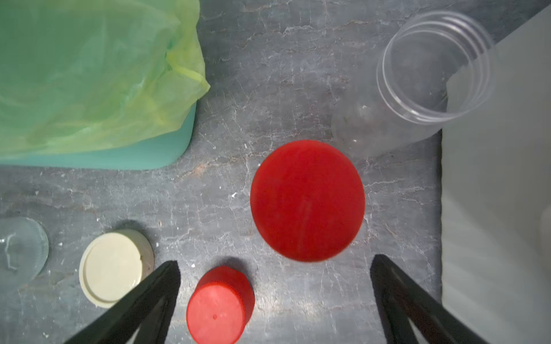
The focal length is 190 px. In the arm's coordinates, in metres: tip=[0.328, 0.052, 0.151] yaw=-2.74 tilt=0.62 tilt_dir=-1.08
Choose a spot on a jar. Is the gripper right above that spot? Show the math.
Jar: pixel (393, 111)
Spot straight below the gripper: (279, 231)
Error right in the image ~ 0.078 m
Error up in the image ~ 0.089 m
Image right, in the arm's axes = (cos(yaw), sin(yaw)) = (cos(-2.74), sin(-2.74)) = (-0.920, -0.391)
Image up, in the arm's axes = (-sin(yaw), cos(yaw)) = (0.391, -0.920)
Move = error right * image right + error up * image up = 0.078 * (-0.920, -0.391) + 0.089 * (0.391, -0.920) = (-0.037, -0.112) m
New position = tip + move = (0.328, 0.052) + (-0.037, -0.112) = (0.291, -0.060) m
Distance to move = sqrt((-0.037)**2 + (-0.112)**2) = 0.118 m
Lined up (within 0.02 m)? 0.118 >= 0.02, so no
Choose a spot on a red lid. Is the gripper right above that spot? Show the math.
Red lid: pixel (307, 190)
Spot straight below the gripper: (279, 231)
Error right in the image ~ 0.019 m
Error up in the image ~ 0.040 m
Image right, in the arm's axes = (cos(yaw), sin(yaw)) = (cos(-2.74), sin(-2.74)) = (-0.920, -0.391)
Image up, in the arm's axes = (-sin(yaw), cos(yaw)) = (0.391, -0.920)
Move = error right * image right + error up * image up = 0.019 * (-0.920, -0.391) + 0.040 * (0.391, -0.920) = (-0.002, -0.044) m
New position = tip + move = (0.328, 0.052) + (-0.002, -0.044) = (0.326, 0.008) m
Distance to move = sqrt((-0.002)**2 + (-0.044)**2) = 0.044 m
Lined up (within 0.02 m)? 0.044 >= 0.02, so no
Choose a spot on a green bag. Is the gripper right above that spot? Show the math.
Green bag: pixel (104, 82)
Spot straight below the gripper: (279, 231)
Error right in the image ~ -0.087 m
Error up in the image ~ 0.090 m
Image right, in the arm's axes = (cos(yaw), sin(yaw)) = (cos(-2.74), sin(-2.74)) = (-0.920, -0.391)
Image up, in the arm's axes = (-sin(yaw), cos(yaw)) = (0.391, -0.920)
Move = error right * image right + error up * image up = -0.087 * (-0.920, -0.391) + 0.090 * (0.391, -0.920) = (0.115, -0.049) m
New position = tip + move = (0.328, 0.052) + (0.115, -0.049) = (0.443, 0.003) m
Distance to move = sqrt(0.115**2 + (-0.049)**2) = 0.125 m
Lined up (within 0.02 m)? 0.125 >= 0.02, so no
